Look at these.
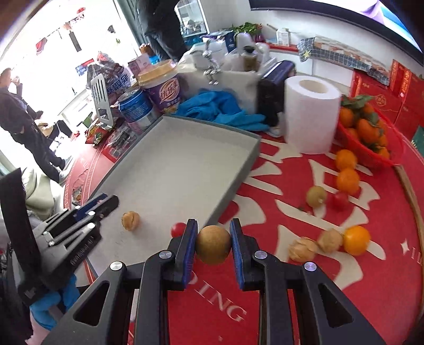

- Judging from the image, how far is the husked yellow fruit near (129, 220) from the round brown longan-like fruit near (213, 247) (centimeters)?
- 15.0 cm.
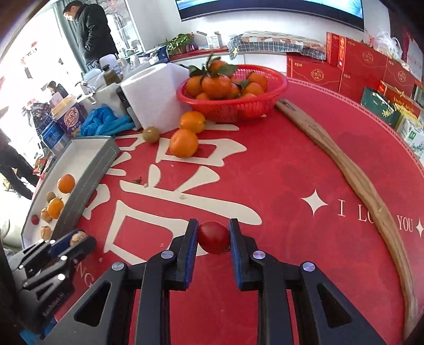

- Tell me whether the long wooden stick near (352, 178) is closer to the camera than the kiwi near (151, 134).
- Yes.
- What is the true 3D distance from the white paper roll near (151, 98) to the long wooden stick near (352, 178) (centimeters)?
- 27.1 cm.
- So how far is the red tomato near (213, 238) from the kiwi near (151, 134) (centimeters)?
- 18.0 cm.
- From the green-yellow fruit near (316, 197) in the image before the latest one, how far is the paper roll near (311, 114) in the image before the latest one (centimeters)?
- 10.2 cm.
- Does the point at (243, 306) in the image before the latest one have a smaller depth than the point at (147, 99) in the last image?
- Yes.
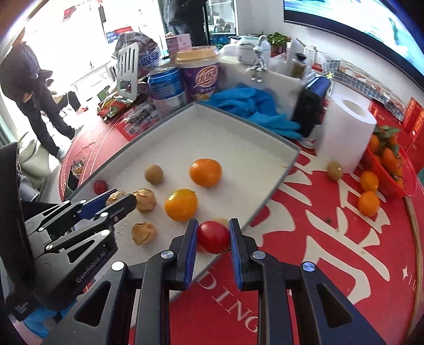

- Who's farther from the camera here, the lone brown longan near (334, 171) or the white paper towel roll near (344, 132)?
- The lone brown longan.
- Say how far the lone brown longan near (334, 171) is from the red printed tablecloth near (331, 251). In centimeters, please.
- 11.0 cm.
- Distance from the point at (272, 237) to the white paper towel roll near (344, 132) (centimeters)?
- 16.5 cm.
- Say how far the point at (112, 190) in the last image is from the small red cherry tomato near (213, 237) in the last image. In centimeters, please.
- 13.5 cm.
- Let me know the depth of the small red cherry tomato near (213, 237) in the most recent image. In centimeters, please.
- 10.8 cm.
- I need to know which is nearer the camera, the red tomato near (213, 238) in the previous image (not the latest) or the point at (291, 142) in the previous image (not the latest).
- The red tomato near (213, 238) in the previous image (not the latest).
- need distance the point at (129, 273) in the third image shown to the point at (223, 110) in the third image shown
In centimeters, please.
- 25.3 cm.
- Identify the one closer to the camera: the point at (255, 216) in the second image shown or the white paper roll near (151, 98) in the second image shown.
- The point at (255, 216) in the second image shown.
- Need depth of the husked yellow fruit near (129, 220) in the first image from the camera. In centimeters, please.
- 19.7 cm.
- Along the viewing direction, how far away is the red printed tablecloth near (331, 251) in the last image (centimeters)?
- 14.1 cm.
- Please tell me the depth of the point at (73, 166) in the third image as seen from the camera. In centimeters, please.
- 33.4 cm.
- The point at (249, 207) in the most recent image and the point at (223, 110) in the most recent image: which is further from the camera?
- The point at (223, 110) in the most recent image.
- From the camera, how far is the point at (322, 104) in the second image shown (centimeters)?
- 22.3 cm.
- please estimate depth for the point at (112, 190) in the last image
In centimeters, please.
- 16.6 cm.
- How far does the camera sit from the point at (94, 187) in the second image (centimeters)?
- 20.2 cm.
